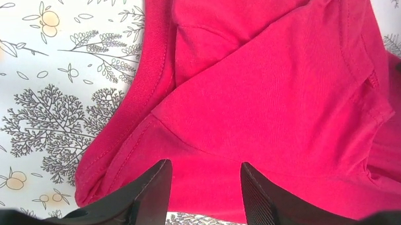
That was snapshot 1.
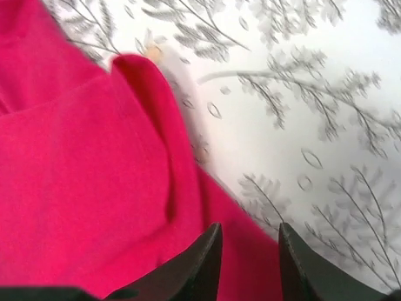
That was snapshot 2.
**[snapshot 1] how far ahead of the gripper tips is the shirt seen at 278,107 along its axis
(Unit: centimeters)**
7.6 centimeters.

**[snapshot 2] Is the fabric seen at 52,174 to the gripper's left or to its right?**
Left.

